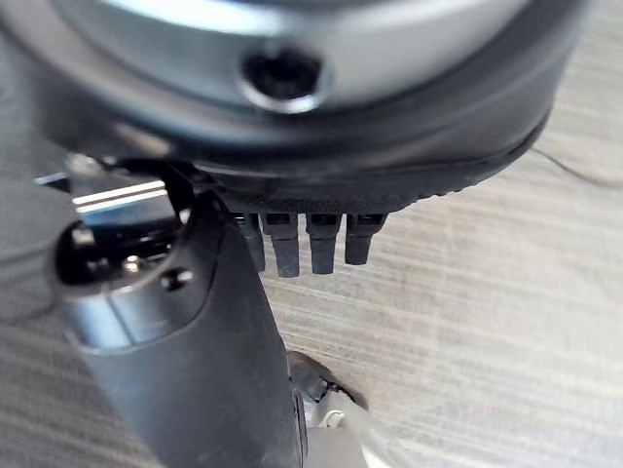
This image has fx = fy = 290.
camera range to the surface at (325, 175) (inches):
2.4
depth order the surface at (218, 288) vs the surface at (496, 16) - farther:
surface at (218, 288)
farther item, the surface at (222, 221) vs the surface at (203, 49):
surface at (222, 221)
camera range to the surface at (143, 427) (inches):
2.4
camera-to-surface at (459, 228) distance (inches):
23.6
